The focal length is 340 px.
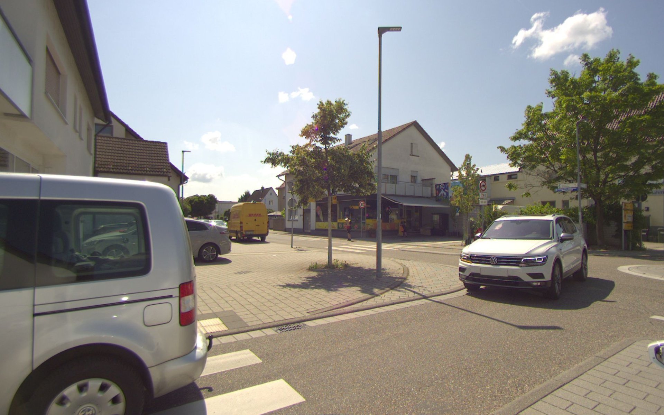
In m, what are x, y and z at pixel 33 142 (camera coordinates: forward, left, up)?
(9.46, 8.36, 1.80)

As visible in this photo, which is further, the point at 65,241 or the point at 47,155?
the point at 47,155

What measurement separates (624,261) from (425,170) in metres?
22.2

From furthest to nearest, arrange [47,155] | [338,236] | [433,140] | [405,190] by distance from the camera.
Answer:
1. [433,140]
2. [405,190]
3. [338,236]
4. [47,155]

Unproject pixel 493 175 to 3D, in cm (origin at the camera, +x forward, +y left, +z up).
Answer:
(4039, -1884, 390)

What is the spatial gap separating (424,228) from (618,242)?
1434cm

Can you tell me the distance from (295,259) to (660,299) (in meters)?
9.35

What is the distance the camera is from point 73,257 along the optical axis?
2.54 m

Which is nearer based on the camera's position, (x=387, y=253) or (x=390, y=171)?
(x=387, y=253)

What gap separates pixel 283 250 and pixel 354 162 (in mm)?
6347

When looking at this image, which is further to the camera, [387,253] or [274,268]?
[387,253]

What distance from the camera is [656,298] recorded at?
20.7 ft

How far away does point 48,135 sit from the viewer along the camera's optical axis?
9038 millimetres

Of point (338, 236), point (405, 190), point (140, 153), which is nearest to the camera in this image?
point (140, 153)

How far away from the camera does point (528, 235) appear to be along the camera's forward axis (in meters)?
7.18

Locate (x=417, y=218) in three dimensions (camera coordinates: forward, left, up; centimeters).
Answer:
(3288, -804, -78)

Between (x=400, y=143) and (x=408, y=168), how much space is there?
2.41m

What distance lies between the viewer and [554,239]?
7268 millimetres

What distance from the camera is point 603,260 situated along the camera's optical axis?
1198cm

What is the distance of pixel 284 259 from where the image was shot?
11994mm

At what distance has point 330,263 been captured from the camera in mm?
10389

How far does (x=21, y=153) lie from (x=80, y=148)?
21.0 ft

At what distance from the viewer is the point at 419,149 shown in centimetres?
3295
